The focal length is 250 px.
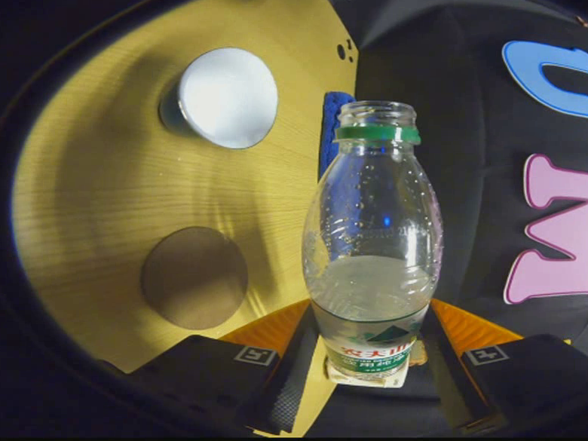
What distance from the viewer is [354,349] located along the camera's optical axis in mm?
109

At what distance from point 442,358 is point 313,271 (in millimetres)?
72

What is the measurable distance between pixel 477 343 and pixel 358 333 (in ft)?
0.182

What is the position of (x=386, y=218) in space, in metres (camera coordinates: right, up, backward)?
(0.034, 0.001, -0.087)

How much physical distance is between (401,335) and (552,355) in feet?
0.246

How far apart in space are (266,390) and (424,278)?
0.081m

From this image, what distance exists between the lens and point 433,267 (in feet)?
0.303

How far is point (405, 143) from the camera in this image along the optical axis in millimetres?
87

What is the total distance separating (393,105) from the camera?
0.270ft

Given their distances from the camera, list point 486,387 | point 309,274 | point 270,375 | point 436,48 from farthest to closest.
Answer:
point 436,48
point 309,274
point 270,375
point 486,387

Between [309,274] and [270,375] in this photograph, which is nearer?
[270,375]

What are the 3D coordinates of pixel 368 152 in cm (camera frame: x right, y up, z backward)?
(2.8, 3.0, -9.0)

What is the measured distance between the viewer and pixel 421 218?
0.284ft

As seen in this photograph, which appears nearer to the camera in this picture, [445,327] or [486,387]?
[486,387]

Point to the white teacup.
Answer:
(225, 96)

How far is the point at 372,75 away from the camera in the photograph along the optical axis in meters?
0.545

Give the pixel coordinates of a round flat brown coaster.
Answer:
(194, 277)

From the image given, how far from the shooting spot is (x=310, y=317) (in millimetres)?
128

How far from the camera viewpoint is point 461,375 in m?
0.057
